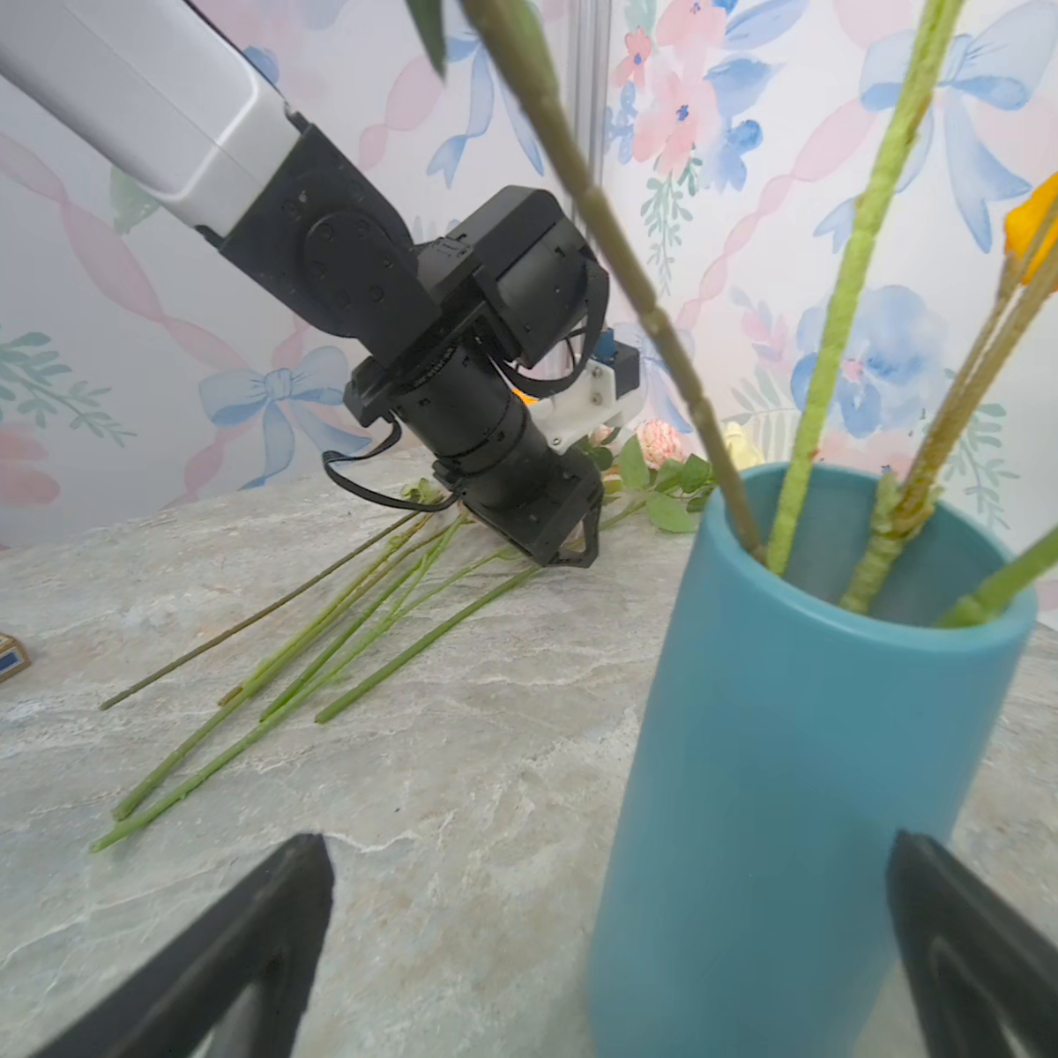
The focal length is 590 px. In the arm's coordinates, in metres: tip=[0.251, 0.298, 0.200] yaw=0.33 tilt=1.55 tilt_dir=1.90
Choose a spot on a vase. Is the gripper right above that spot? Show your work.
Vase: pixel (799, 733)
Going straight down, the gripper lands: below the image
Error right in the image: about 0.039 m
Error up in the image: about 0.027 m
Image right, in the arm's axes = (cos(yaw), sin(yaw)) = (cos(0.33), sin(0.33)) = (0.946, 0.324)
Image up, in the arm's axes = (-sin(yaw), cos(yaw)) = (-0.324, 0.946)
Move = error right * image right + error up * image up = 0.039 * (0.946, 0.324) + 0.027 * (-0.324, 0.946) = (0.028, 0.038) m
New position = tip + move = (0.251, 0.298) + (0.028, 0.038) = (0.279, 0.336) m
Distance to move = sqrt(0.028^2 + 0.038^2) = 0.047 m
Lined up (within 0.02 m)? 0.047 >= 0.02, so no
